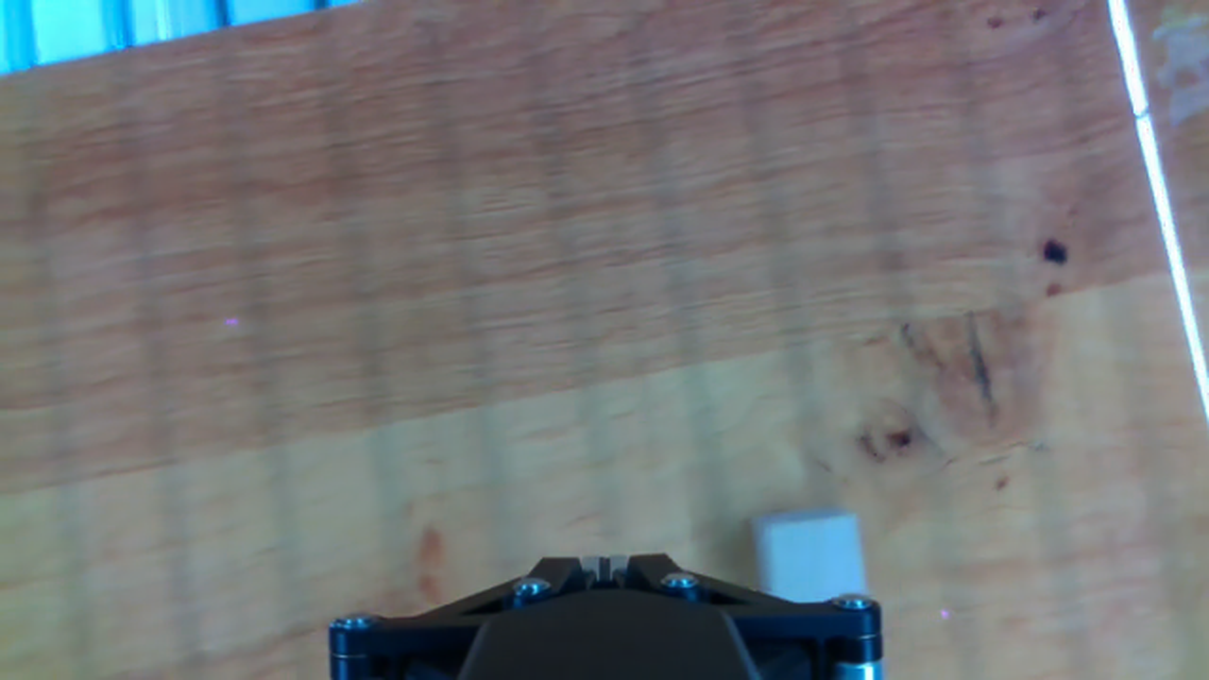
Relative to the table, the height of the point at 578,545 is 0.0 centimetres.
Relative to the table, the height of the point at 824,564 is 2.9 centimetres.
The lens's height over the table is 31.6 centimetres.
